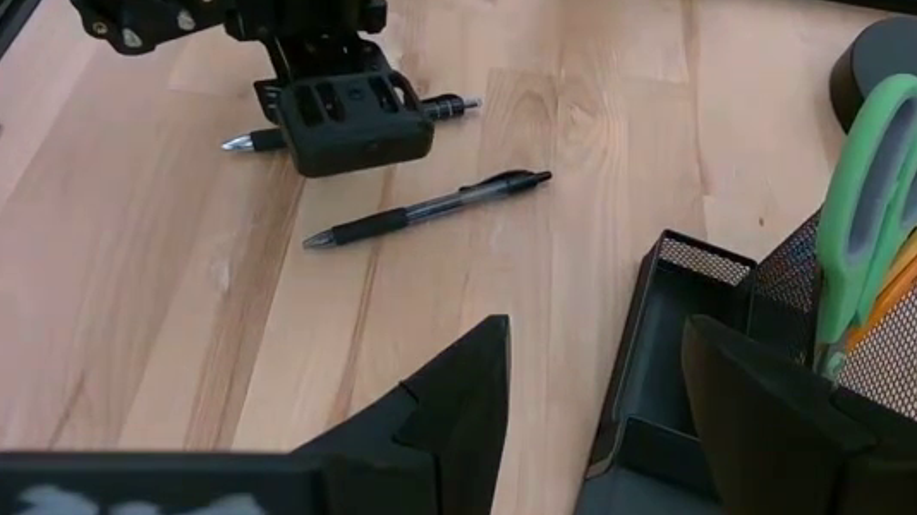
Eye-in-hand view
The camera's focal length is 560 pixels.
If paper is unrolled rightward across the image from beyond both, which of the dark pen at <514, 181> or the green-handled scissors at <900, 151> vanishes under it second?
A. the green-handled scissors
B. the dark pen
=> A
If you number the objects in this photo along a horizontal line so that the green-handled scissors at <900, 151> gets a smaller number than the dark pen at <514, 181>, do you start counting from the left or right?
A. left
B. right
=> B
